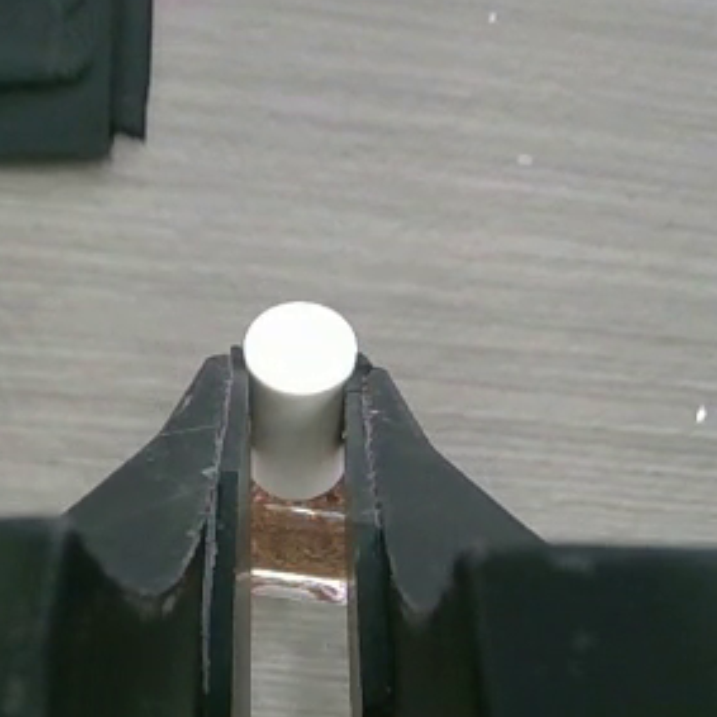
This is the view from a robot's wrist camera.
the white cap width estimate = 0.5 inches.
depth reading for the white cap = 5.2 inches.
